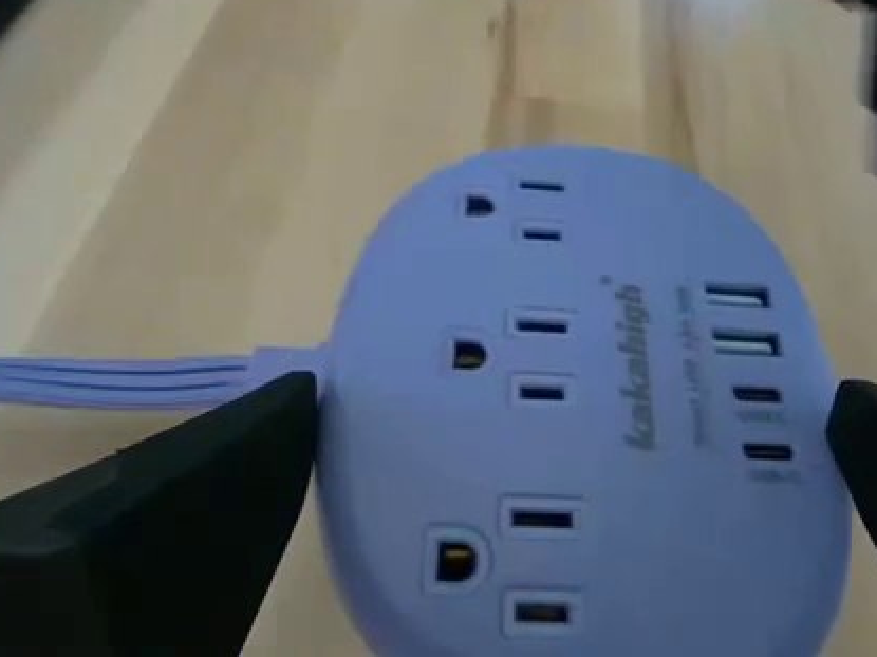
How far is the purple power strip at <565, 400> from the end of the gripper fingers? From the fingertips, the distance to the purple power strip at <565, 400> comes to 0.3 centimeters.
